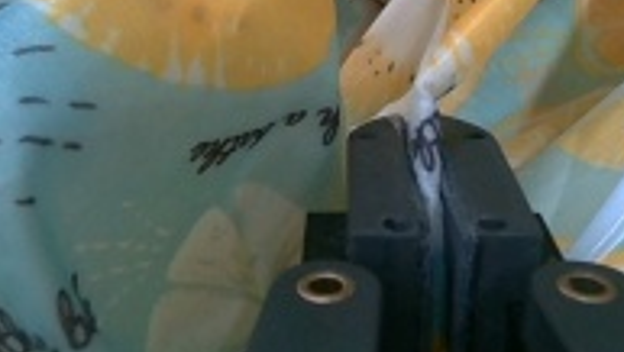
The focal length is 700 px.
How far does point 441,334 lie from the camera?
0.086m

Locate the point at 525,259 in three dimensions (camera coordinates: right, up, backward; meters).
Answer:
(0.024, -0.009, -0.077)

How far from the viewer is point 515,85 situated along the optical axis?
0.118 metres

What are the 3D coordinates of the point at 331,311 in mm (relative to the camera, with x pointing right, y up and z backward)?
(2, -13, -68)

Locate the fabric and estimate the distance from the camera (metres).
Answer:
[418, 95], 0.096 metres

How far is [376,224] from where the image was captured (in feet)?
0.264

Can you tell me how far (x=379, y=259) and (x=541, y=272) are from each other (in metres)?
0.017

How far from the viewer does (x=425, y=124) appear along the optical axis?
0.314 ft

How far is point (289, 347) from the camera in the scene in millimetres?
64

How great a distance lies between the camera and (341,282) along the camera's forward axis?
7.3cm

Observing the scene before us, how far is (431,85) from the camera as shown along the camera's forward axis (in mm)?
95

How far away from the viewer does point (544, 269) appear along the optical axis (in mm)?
74
